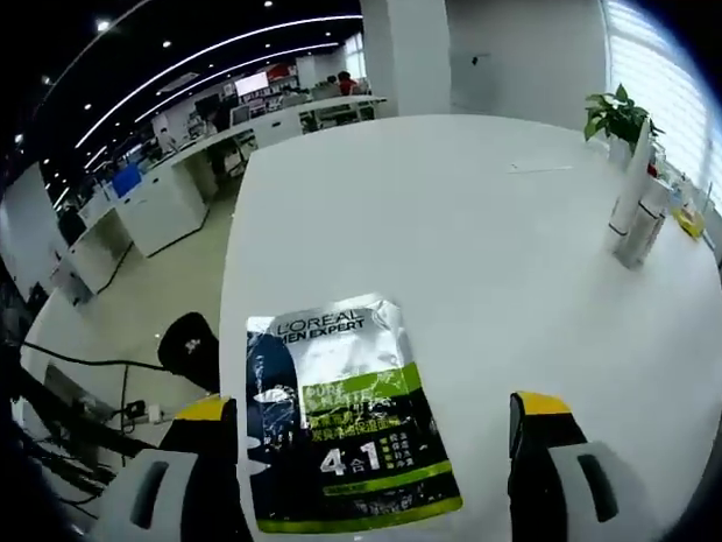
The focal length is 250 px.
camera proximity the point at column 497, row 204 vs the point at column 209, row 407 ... point at column 209, row 407
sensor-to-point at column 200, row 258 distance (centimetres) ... 163.7
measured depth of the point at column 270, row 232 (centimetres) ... 28.9
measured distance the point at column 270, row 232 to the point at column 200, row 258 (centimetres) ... 176.9
